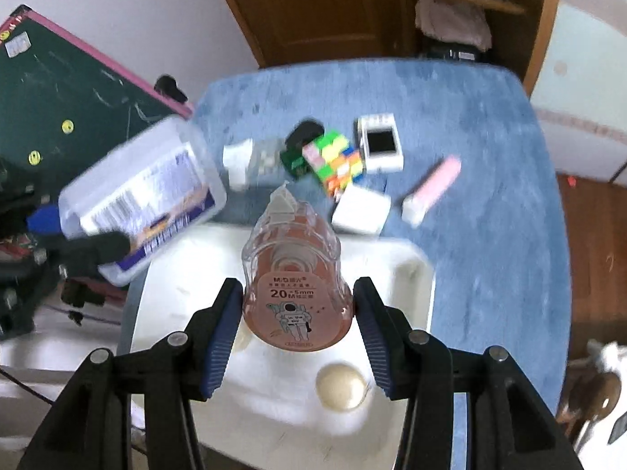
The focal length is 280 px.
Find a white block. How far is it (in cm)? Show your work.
Pixel: (360, 212)
Endpoints: (337, 204), (386, 220)
Apparent span = sqrt((386 - 337)**2 + (220 - 204)**2) = 52 px
True span ~ 6.0 cm
Depth = focal length * true span / apparent span = 280 * 6.0 / 52 = 32.3 cm
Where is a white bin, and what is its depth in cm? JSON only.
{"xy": [412, 268], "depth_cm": 26.8}
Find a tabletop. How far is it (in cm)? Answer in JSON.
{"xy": [489, 146], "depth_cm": 32.2}
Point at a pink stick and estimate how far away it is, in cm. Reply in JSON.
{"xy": [435, 182], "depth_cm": 30.7}
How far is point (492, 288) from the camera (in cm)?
25.6
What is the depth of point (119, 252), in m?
0.114
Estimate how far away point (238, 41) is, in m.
1.277
